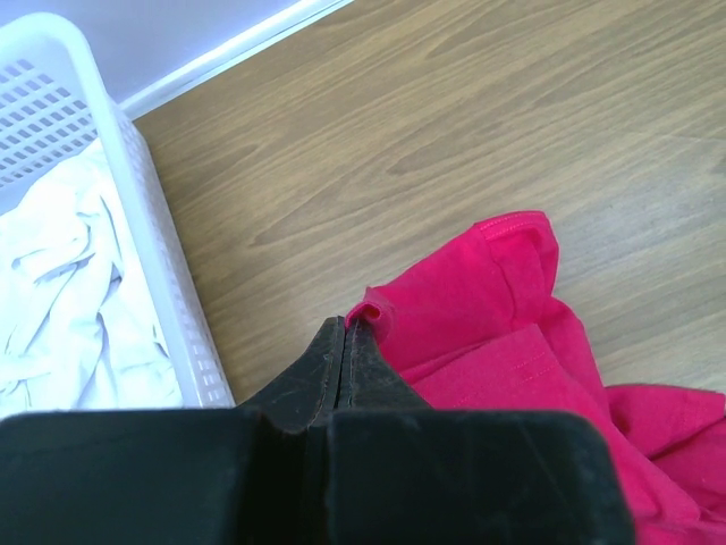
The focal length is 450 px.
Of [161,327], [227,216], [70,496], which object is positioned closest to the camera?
[70,496]

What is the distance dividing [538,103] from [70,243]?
364 millimetres

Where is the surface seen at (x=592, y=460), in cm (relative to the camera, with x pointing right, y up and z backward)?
(1.6, -1.3, -3.2)

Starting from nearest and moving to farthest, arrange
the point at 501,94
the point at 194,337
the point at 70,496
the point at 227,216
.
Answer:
the point at 70,496 → the point at 194,337 → the point at 501,94 → the point at 227,216

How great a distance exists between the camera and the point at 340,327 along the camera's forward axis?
0.436ft

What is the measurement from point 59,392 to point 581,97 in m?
0.449

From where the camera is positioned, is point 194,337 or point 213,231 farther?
point 213,231

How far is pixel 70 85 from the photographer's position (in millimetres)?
312

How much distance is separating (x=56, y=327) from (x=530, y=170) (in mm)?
379

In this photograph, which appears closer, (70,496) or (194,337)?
(70,496)

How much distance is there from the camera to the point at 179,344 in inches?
9.60

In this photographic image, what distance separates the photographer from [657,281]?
11.70 inches

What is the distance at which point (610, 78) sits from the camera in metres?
0.311

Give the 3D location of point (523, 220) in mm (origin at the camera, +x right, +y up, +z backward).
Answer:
(104, 38, -293)

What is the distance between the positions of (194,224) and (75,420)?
1.154 feet

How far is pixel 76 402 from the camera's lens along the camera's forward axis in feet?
1.102

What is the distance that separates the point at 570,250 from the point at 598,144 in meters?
0.077

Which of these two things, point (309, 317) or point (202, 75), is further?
point (202, 75)

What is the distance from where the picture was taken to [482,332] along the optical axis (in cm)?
28.8

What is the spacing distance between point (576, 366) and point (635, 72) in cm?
21.0

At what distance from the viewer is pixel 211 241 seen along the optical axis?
0.357 meters

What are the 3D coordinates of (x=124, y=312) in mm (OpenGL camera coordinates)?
(-178, -25, -324)

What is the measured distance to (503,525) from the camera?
0.095ft

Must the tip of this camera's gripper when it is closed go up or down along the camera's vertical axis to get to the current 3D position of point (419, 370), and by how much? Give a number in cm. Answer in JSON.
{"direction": "down", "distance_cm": 4.3}

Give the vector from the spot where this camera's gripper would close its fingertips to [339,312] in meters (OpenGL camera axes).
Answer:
(-0.014, -0.009, -0.185)

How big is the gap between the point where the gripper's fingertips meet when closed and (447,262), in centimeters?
15.5

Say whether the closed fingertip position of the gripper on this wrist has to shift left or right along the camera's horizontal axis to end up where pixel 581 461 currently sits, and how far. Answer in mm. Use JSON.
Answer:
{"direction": "right", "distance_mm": 21}
